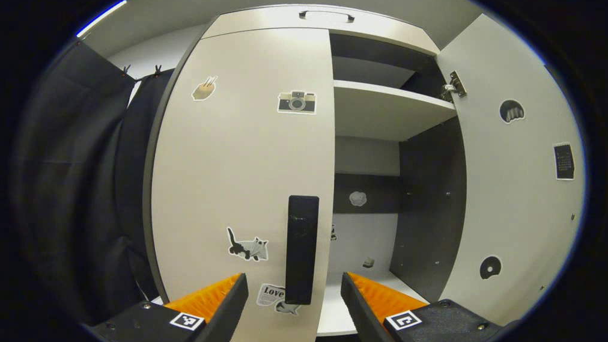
[request] narrower than 0.07 meters, the black vertical handle at <304, 204>? Answer in JSON.
[reply] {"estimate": true}
